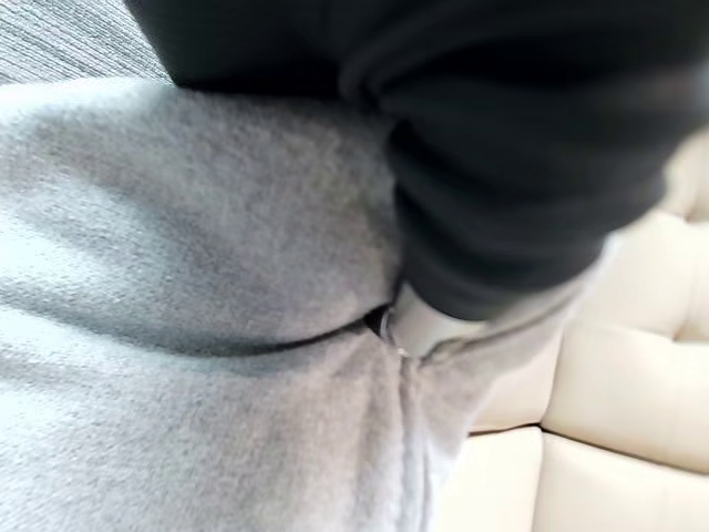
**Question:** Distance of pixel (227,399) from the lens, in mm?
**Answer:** It's roughly 78mm from the lens.

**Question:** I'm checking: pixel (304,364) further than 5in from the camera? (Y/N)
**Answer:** N.

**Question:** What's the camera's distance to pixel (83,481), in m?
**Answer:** Roughly 0.069m from the viewpoint.

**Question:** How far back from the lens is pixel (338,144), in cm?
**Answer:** 7.5cm, roughly.

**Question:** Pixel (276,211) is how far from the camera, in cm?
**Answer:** The camera is 7.7cm from pixel (276,211).

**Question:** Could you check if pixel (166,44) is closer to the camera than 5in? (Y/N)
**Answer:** Y.

